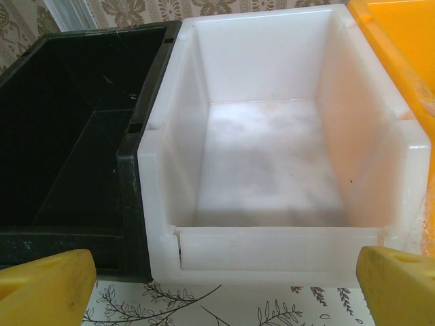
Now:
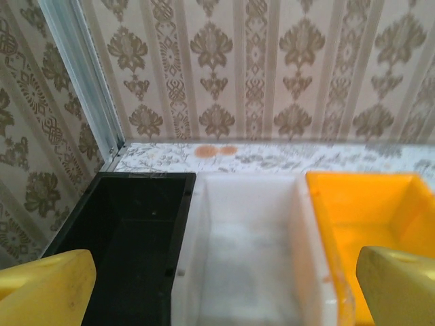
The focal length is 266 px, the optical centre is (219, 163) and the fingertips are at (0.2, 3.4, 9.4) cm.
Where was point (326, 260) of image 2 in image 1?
[400, 93]
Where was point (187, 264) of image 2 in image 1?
[164, 116]
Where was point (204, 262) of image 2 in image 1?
[201, 151]
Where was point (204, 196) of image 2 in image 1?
[193, 45]
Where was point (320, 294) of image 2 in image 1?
[395, 137]
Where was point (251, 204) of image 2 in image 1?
[265, 68]
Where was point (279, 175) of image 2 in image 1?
[305, 8]
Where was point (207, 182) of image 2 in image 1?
[198, 27]
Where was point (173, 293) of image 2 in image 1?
[141, 150]
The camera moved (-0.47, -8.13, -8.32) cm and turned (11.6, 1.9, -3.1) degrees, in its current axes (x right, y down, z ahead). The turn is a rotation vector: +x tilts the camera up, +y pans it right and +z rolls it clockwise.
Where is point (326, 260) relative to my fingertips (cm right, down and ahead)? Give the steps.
In image 1: (400, 93)
Lens distortion: small
With the camera's turn undone = (400, 93) rotated by (-11.6, -1.9, 3.1) degrees = (385, 158)
Parallax in y = 158 - 260 = -102 px
Pixels from centre = 158 - 163 = -5 px
Depth = (focal length · move down - pixels from centre · move ahead) / parallax = (266 · (-8.13) - (-5) · (-8.32)) / (-102) = (-2162.58 - 41.6) / (-102) = -2204.18 / (-102) = 21.6 cm
Right of the camera ≈ 8.8 cm
Down from the camera ≈ 8.0 cm
From the fingertips = (right, down, depth) - fingertips = (8.8, 8.0, 21.6) - (0.2, 3.4, 9.4) = (8.6, 4.6, 12.2) cm
Between the fingers? no
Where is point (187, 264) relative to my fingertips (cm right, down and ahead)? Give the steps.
In image 1: (164, 116)
Lens distortion: small
With the camera's turn undone = (164, 116) rotated by (-11.6, -1.9, 3.1) degrees = (157, 167)
Parallax in y = 167 - 264 = -97 px
Pixels from centre = 167 - 163 = 4 px
Depth = (focal length · move down - pixels from centre · move ahead) / parallax = (266 · (-8.13) - 4 · (-8.32)) / (-97) = (-2162.58 - (-33.28)) / (-97) = -2129.3 / (-97) = 22.0 cm
Right of the camera = (x - centre x) · depth / focal length = (187 - 219) · 22.0 / 266 = -2.6 cm
Down from the camera = (y - centre y) · depth / focal length = (264 - 163) · 22.0 / 266 = 8.4 cm
From the fingertips = (right, down, depth) - fingertips = (-2.6, 8.4, 22.0) - (0.2, 3.4, 9.4) = (-2.8, 5.0, 12.6) cm
Between the fingers? no
